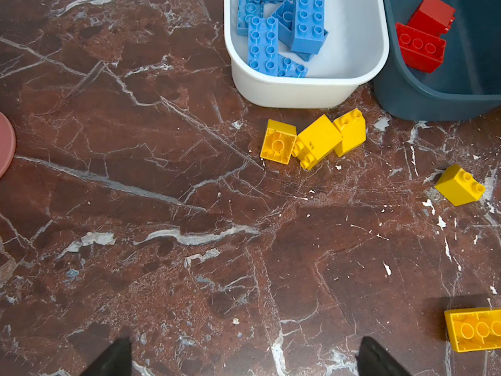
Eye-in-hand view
When the white tub near 349,62 is dragged toward the photo's centre, which side of it trails, right or left? -> right
Turn the image a quarter turn counterclockwise. Which of the yellow square near 352,125 or the yellow brick near 457,184 would then be further right? -> the yellow brick
If a robot told to pick up whichever of the yellow brick near 457,184 or the yellow square near 352,125 is on the left grabbed the wrong one, which did it grab? -> the yellow brick
Would you need to add to the yellow square near 352,125's x-coordinate to reach the centre's x? -> no
Swiping the yellow brick near 457,184 away from the gripper: right or left, from the camera's view? -> right
